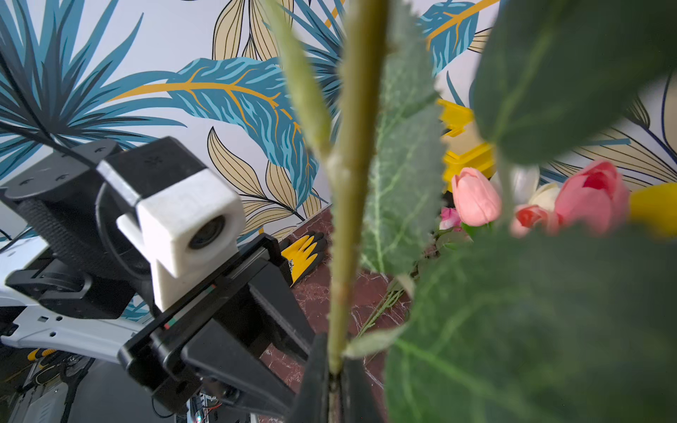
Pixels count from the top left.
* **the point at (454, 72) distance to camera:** 58.1 centimeters.
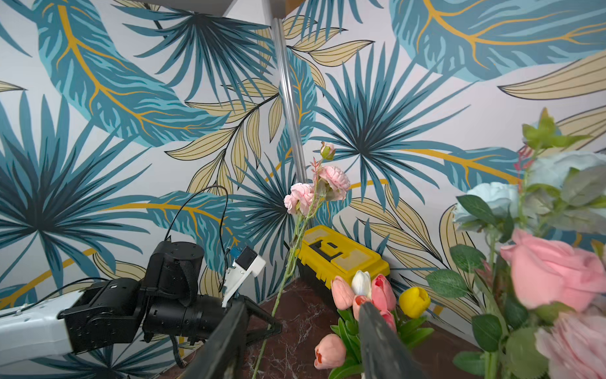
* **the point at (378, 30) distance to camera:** 58.6 centimeters.
